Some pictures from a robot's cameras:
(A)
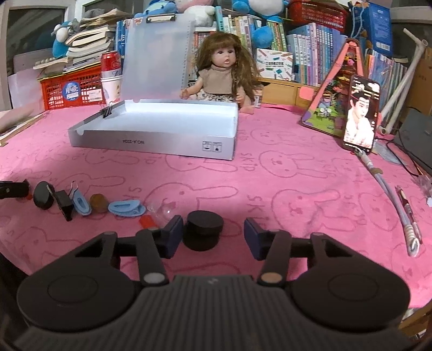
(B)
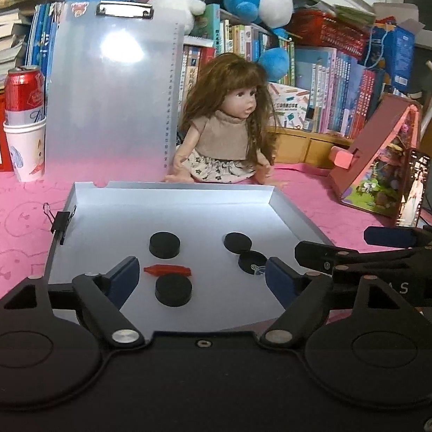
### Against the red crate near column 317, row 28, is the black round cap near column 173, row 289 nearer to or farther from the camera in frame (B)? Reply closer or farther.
Closer.

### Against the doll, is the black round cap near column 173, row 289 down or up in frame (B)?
Down.

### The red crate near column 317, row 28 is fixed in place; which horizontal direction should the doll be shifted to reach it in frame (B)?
Right.

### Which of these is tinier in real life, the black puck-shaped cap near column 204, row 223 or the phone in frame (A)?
The black puck-shaped cap.

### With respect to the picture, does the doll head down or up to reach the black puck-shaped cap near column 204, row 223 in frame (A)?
Down.

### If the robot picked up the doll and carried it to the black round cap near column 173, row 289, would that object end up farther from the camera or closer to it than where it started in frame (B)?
Closer.

